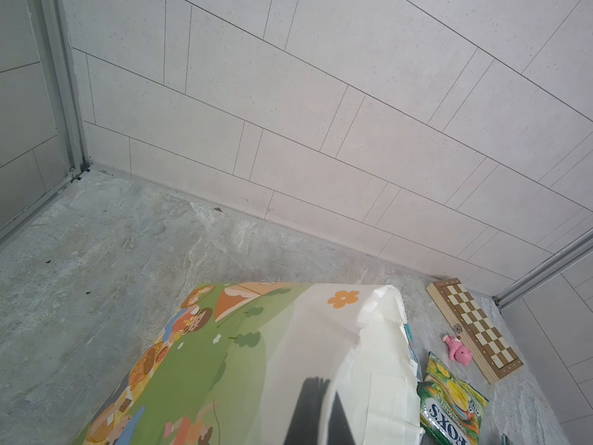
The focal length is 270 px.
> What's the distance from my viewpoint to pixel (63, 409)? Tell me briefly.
Close to 31.3 cm.
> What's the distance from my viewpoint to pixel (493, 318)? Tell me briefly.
Close to 73.4 cm.
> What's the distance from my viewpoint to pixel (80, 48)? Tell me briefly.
Close to 48.4 cm.
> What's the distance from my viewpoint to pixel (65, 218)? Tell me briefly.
Close to 48.2 cm.
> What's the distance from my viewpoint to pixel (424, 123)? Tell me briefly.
Close to 51.9 cm.
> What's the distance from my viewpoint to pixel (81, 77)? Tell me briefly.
Close to 51.0 cm.
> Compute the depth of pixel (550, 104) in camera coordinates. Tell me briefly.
48.0 cm or so.
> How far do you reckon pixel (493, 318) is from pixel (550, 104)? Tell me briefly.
55.1 cm
